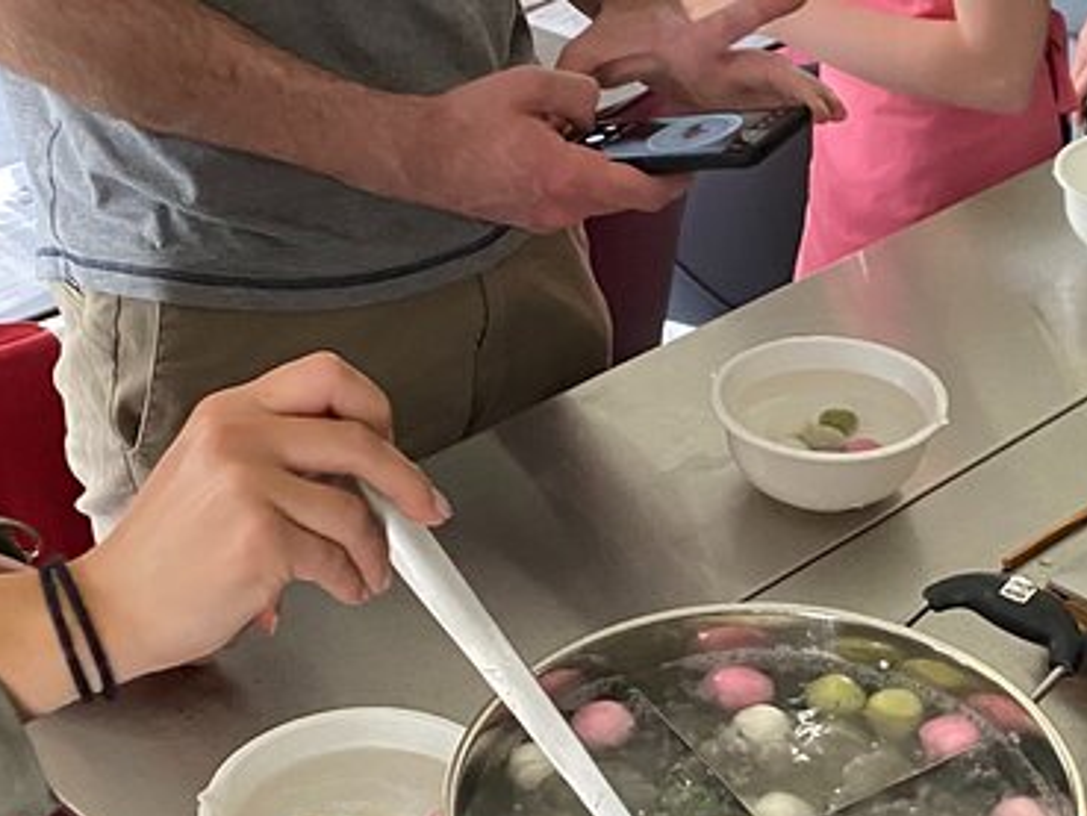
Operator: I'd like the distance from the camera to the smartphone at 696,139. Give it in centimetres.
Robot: 202
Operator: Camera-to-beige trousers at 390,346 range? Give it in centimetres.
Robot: 214
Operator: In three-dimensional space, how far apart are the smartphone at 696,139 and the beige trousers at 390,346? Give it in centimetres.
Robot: 27
